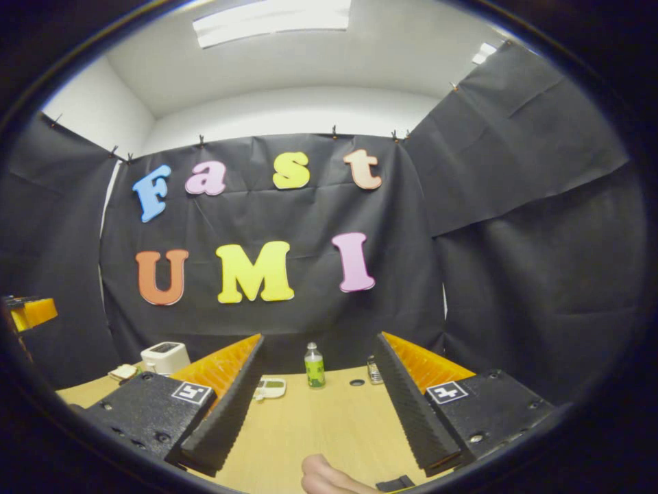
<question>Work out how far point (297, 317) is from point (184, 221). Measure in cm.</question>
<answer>Around 80.0 centimeters.</answer>
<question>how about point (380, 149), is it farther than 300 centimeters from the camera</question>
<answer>nope</answer>
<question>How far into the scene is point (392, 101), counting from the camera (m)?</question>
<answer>1.881 meters.</answer>
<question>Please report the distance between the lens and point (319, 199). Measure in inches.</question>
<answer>About 44.3 inches.</answer>
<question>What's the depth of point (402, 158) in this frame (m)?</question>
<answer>It's 1.225 meters away.</answer>
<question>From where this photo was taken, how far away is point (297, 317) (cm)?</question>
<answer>I'd estimate 93.8 centimeters.</answer>
